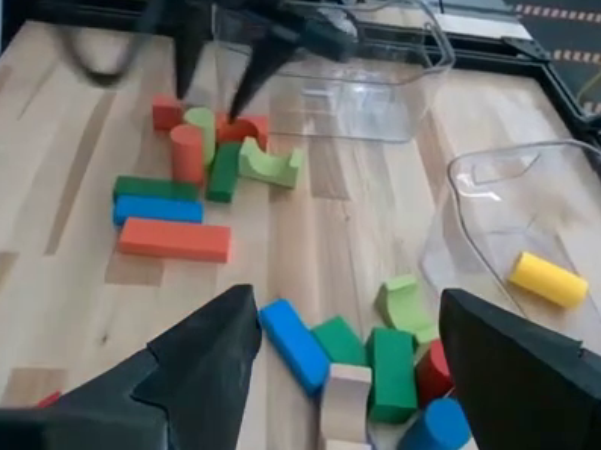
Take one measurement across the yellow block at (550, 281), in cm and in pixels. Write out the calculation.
True size ≈ 6.5 cm
Edges: (515, 264), (584, 298)
Size in pixels = √((584 − 515)² + (298 − 264)²) = 77 px
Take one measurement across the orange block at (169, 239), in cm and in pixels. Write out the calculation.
True size ≈ 9.3 cm
Edges: (120, 234), (229, 245)
Size in pixels = √((229 − 120)² + (245 − 234)²) = 110 px
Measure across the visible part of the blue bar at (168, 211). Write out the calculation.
True size ≈ 7.7 cm
Edges: (114, 211), (203, 211)
Size in pixels = 203 − 114 = 89 px
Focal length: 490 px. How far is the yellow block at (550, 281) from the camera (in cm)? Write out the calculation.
Depth = focal length × true size ÷ size in pixels = 490 × 6.5 ÷ 77 = 41.4 cm
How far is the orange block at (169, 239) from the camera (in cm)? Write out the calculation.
Depth = focal length × true size ÷ size in pixels = 490 × 9.3 ÷ 110 = 41.4 cm
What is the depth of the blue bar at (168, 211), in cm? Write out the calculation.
Depth = focal length × true size ÷ size in pixels = 490 × 7.7 ÷ 89 = 42.4 cm
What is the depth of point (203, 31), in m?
0.379
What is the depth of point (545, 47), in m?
2.921
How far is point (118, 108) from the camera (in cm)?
54.7
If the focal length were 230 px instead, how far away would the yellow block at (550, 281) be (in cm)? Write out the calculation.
Depth = focal length × true size ÷ size in pixels = 230 × 6.5 ÷ 77 = 19.4 cm
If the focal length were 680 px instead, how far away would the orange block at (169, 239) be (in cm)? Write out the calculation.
Depth = focal length × true size ÷ size in pixels = 680 × 9.3 ÷ 110 = 57.5 cm
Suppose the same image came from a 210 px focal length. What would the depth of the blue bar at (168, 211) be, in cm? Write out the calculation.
Depth = focal length × true size ÷ size in pixels = 210 × 7.7 ÷ 89 = 18.2 cm
